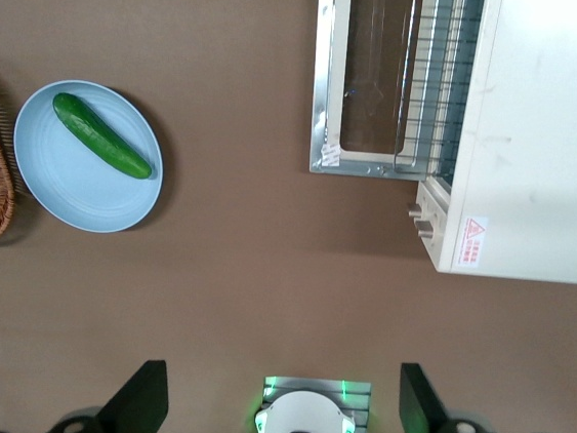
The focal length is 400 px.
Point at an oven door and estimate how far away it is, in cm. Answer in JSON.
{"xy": [364, 81], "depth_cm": 54.9}
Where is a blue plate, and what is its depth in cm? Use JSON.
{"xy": [71, 191], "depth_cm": 61.9}
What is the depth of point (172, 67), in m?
0.554
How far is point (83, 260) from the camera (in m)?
0.670
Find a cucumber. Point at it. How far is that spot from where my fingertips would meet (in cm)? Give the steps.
Where the fingertips would meet: at (291, 363), depth ≈ 15.5 cm
Cucumber: at (100, 136), depth ≈ 55.6 cm
Forward = object depth - fingertip depth = 55.6 - 15.5 = 40.1 cm
Right of the fingertips ≈ -29.6 cm
Down from the fingertips ≈ -18.2 cm
Straight-line distance = √(forward² + right² + down²) = √(40.1² + (-29.6)² + (-18.2)²) = 53.1 cm
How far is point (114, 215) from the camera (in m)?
0.623
